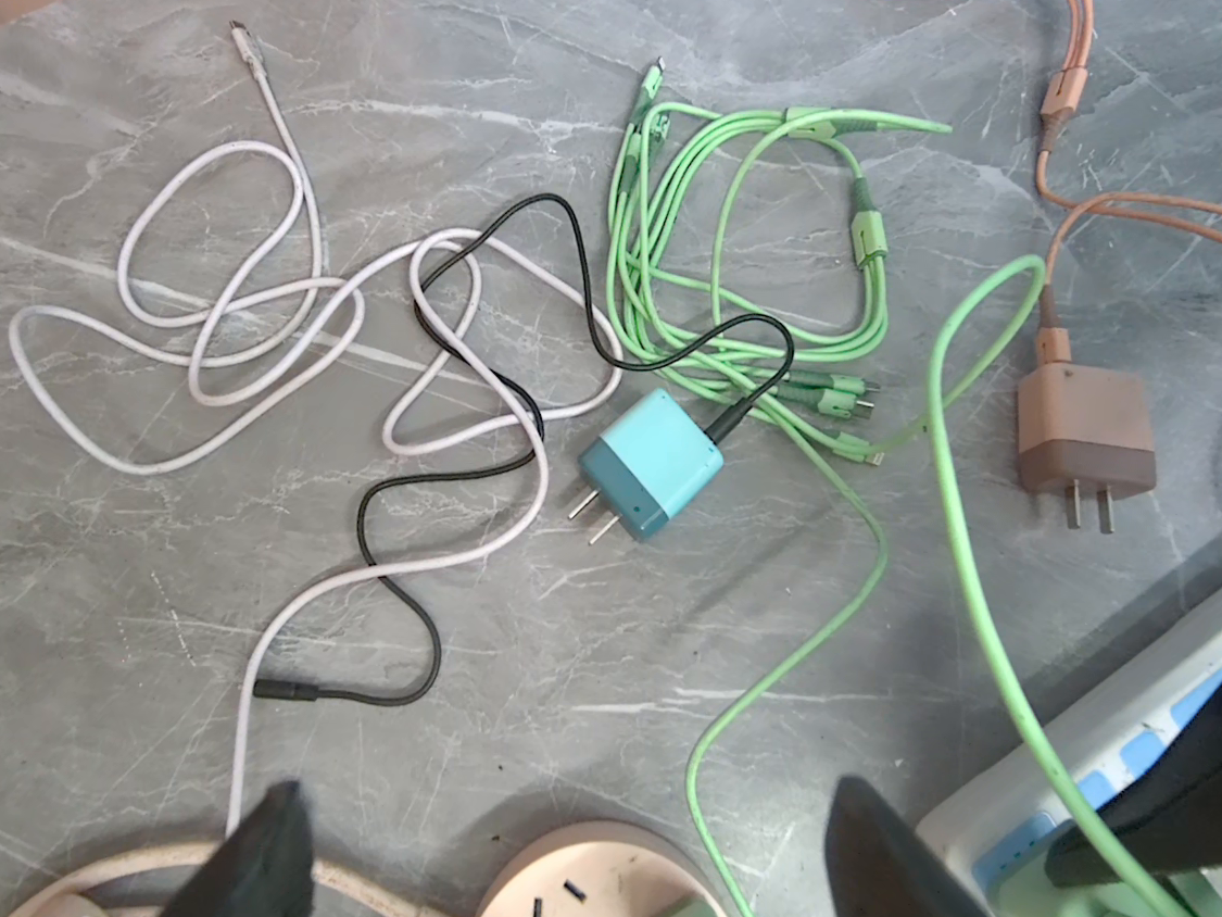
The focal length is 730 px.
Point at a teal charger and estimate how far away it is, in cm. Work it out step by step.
Pixel: (651, 461)
Edges: (605, 503), (696, 424)
Size in the image = sqrt((696 - 605)^2 + (503 - 424)^2) = 121 px
Physical size: about 4.6 cm
Depth = focal length * physical size / size in the image = 730 * 4.6 / 121 = 27.8 cm
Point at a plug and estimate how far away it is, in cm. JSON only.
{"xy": [1086, 438], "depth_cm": 28.7}
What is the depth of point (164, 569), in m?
0.30
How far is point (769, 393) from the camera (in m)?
0.30
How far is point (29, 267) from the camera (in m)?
0.34
